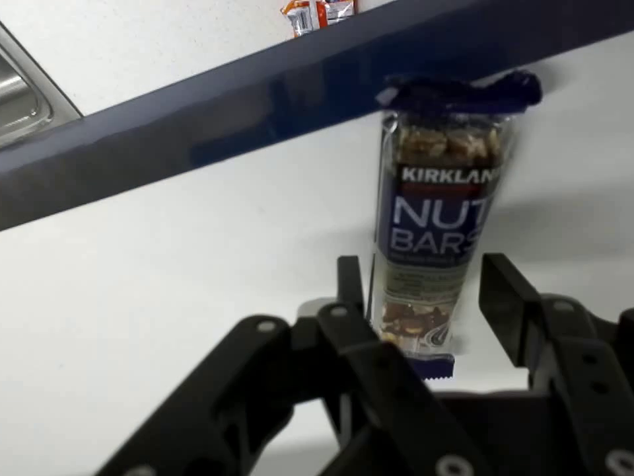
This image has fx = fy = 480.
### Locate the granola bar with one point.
<436, 218>

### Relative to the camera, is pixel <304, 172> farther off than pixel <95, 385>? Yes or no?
No

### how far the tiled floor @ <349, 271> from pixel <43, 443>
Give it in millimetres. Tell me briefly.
I don't see any tiled floor in this image.

